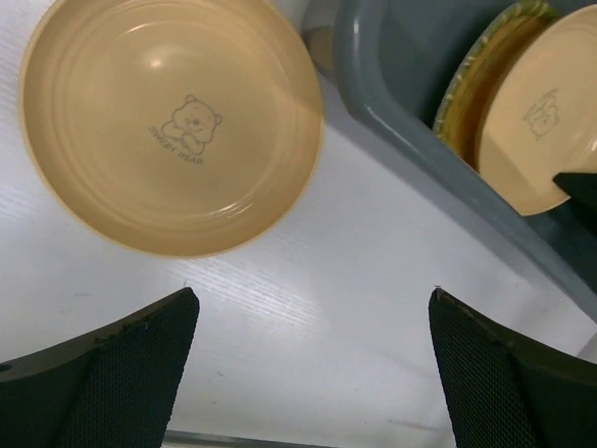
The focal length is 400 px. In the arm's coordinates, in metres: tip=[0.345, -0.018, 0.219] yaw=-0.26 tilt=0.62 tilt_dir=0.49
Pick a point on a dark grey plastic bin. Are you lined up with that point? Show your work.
Dark grey plastic bin: pixel (400, 50)
Where the gripper would land if lowered vertically: (199, 162)
Offset right in the image: about 0.174 m
Offset up in the image: about 0.078 m
Image right, in the arm's axes = (cos(yaw), sin(yaw)) = (cos(-0.26), sin(-0.26)) = (0.966, -0.257)
Image up, in the arm's axes = (-sin(yaw), cos(yaw)) = (0.257, 0.966)
Move = offset right * image right + offset up * image up = 0.174 * (0.966, -0.257) + 0.078 * (0.257, 0.966) = (0.188, 0.031) m
New position = tip + move = (0.345, -0.018) + (0.188, 0.031) = (0.533, 0.013) m
Distance to move = sqrt(0.188^2 + 0.031^2) = 0.191 m
Lined up (within 0.02 m)? 0.191 >= 0.02, so no
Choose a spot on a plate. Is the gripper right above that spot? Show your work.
Plate: pixel (170, 112)
Where the gripper would land if lowered vertically: (199, 162)
Offset right in the image: about -0.015 m
Offset up in the image: about 0.038 m
Image right, in the arm's axes = (cos(yaw), sin(yaw)) = (cos(-0.26), sin(-0.26)) = (0.966, -0.257)
Image up, in the arm's axes = (-sin(yaw), cos(yaw)) = (0.257, 0.966)
Move = offset right * image right + offset up * image up = -0.015 * (0.966, -0.257) + 0.038 * (0.257, 0.966) = (-0.005, 0.041) m
New position = tip + move = (0.345, -0.018) + (-0.005, 0.041) = (0.340, 0.023) m
Distance to move = sqrt((-0.005)^2 + 0.041^2) = 0.041 m
Lined up (within 0.02 m)? 0.041 >= 0.02, so no
